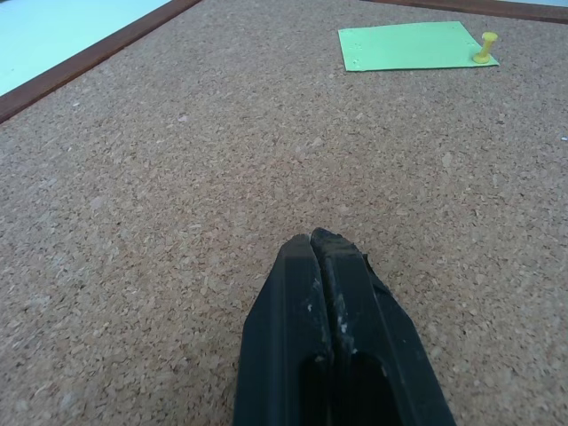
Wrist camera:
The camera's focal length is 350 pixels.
Which of these two is further from the camera: the yellow pushpin at (485, 46), the point at (339, 310)? The yellow pushpin at (485, 46)
Camera-to-point at (540, 84) range in cm? No need to be exact. Write numbers in words. Sixteen centimetres
Estimate how far from the lens the point at (561, 108) is. [cm] No need to be exact. Write numbers in words. Fifteen centimetres
How much larger is the depth of the point at (80, 106) than that of the point at (549, 173) in cm? No need to be exact. Write numbers in words. Four centimetres
The yellow pushpin at (485, 46) from the point at (561, 108), distance in cm? No need to be exact. Write numbers in words. Five centimetres
Hey, which is nearer the camera, the point at (532, 231) or the point at (406, 162)? The point at (532, 231)
Judging from the image, how far is the point at (339, 310) from the point at (540, 84) in cm? No need to be exact. Write numbers in words. Seventeen centimetres
